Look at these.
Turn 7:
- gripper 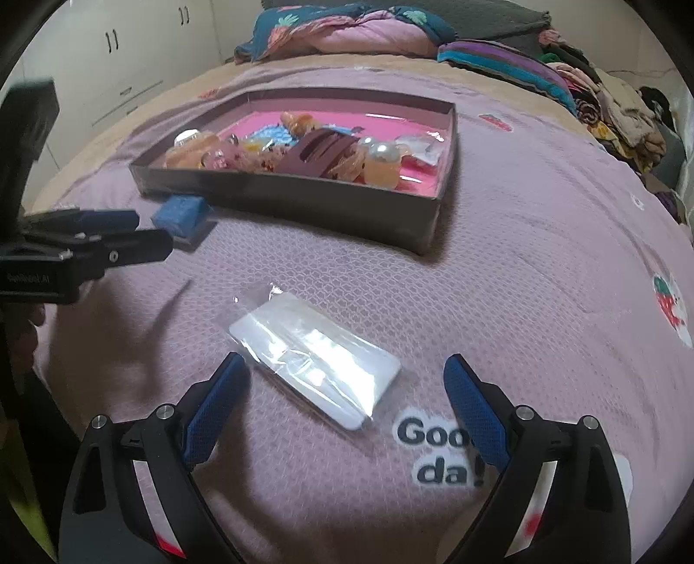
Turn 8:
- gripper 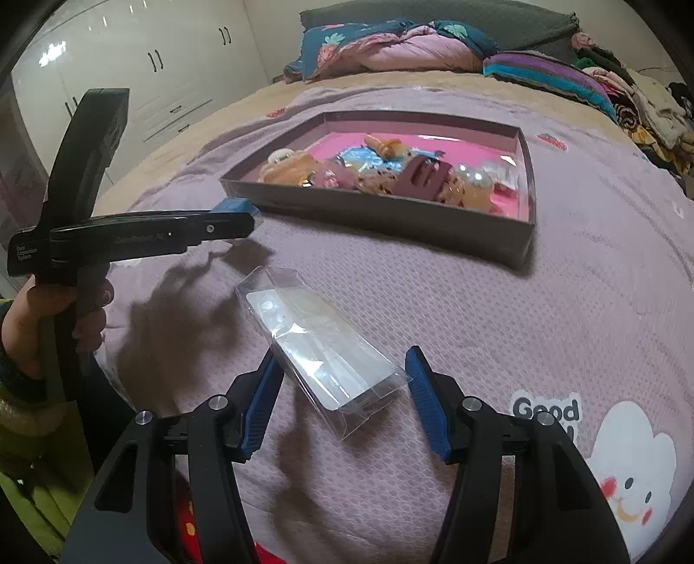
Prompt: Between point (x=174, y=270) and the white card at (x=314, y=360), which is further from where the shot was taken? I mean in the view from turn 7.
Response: From the camera's viewpoint, the farther of the white card at (x=314, y=360) and point (x=174, y=270) is point (x=174, y=270).

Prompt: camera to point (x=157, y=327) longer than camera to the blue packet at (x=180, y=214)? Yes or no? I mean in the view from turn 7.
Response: No

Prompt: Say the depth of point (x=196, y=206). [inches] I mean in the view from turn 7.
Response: From where the picture was taken, point (x=196, y=206) is about 6.2 in away.

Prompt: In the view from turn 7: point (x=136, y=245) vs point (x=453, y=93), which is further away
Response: Of point (x=136, y=245) and point (x=453, y=93), the one farther from the camera is point (x=453, y=93).

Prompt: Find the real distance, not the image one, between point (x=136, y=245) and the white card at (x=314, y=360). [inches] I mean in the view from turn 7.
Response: The white card at (x=314, y=360) lies at a distance from point (x=136, y=245) of about 4.1 in.

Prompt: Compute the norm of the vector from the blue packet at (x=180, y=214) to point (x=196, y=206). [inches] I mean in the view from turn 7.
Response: The blue packet at (x=180, y=214) and point (x=196, y=206) sit about 0.5 in from each other.

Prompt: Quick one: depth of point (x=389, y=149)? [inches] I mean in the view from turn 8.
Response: Looking through the camera, point (x=389, y=149) is about 10.6 in away.

